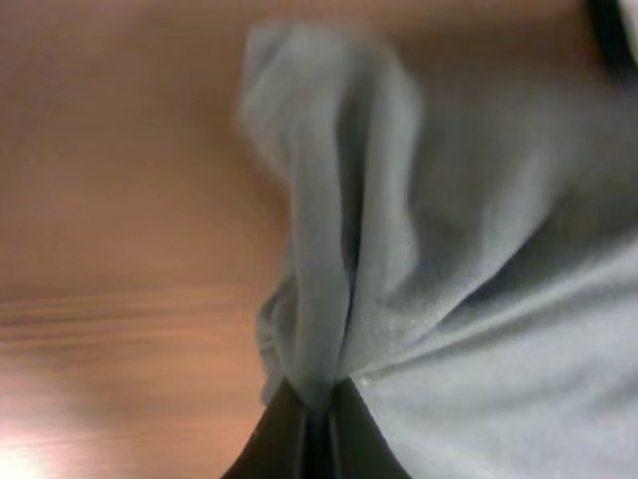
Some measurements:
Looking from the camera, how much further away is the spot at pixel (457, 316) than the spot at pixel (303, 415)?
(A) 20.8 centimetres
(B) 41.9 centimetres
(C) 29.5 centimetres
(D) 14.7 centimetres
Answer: A
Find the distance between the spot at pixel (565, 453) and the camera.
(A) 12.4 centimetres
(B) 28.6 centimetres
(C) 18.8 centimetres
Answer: B
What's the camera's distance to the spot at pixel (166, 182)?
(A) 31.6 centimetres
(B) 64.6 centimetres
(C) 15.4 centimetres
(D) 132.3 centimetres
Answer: A
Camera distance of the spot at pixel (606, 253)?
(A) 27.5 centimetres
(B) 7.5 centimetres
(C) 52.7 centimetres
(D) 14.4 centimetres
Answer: A
